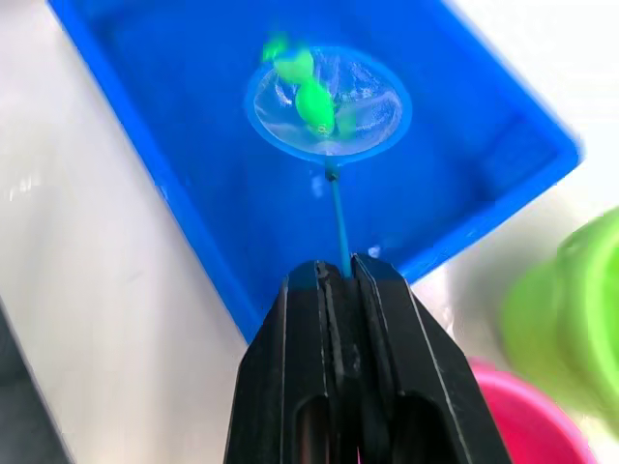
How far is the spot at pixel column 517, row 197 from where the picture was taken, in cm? Close to 19.3 cm.
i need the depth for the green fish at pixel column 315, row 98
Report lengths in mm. It's about 188 mm away.
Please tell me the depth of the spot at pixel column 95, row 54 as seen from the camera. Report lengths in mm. About 205 mm from the camera.
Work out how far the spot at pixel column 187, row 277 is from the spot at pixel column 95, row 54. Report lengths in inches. They're about 5.4 in apart.
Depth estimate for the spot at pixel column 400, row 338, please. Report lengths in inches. Around 2.4 in.
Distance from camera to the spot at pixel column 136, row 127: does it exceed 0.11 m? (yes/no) yes
